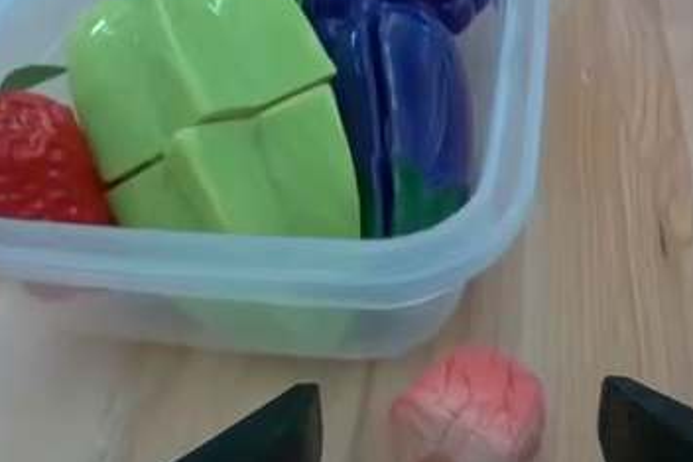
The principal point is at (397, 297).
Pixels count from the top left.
Find the displacement vector from the gripper fingertips to the tupperware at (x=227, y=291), in meters, with components along the camera axes, x right, y down, z forward.
Answer: (-0.036, -0.020, -0.013)
